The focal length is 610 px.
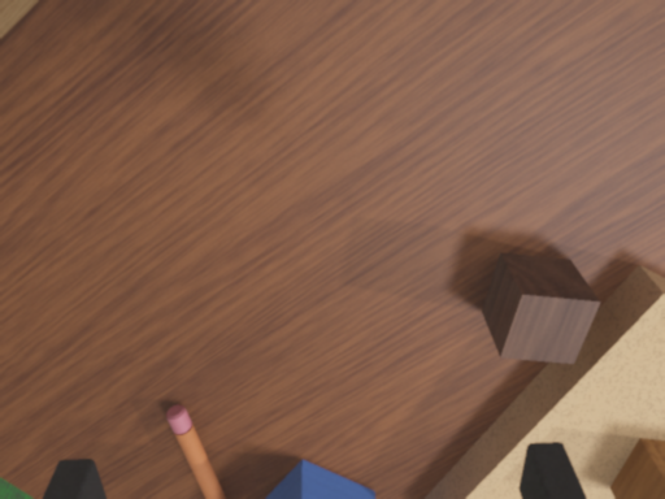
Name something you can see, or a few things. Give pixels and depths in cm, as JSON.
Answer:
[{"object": "pen", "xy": [194, 452], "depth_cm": 27.6}, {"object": "tray", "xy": [596, 419], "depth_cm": 28.0}, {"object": "cube", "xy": [538, 308], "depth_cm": 21.5}]

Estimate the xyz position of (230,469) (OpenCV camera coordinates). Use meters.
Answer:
(-0.049, 0.107, 0.294)

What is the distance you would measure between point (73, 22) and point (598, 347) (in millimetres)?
223

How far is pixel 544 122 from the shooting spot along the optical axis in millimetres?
210

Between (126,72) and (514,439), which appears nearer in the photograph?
(126,72)

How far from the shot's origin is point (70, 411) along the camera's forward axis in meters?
0.27

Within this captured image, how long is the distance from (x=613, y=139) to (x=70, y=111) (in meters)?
0.19

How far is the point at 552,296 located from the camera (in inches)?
8.39

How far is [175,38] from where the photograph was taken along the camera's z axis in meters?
0.19

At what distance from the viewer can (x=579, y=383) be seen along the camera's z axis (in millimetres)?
246

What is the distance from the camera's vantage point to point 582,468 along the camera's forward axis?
29.7 centimetres

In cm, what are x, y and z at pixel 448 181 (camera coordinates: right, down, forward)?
(4.2, -2.5, 22.0)

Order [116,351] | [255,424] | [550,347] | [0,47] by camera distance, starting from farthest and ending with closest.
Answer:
[255,424], [116,351], [550,347], [0,47]

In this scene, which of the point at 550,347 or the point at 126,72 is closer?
the point at 126,72

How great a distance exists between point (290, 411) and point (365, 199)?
0.11 metres

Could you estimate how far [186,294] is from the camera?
0.793 ft

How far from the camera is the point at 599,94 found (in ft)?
0.68

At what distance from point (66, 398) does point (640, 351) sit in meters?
0.25
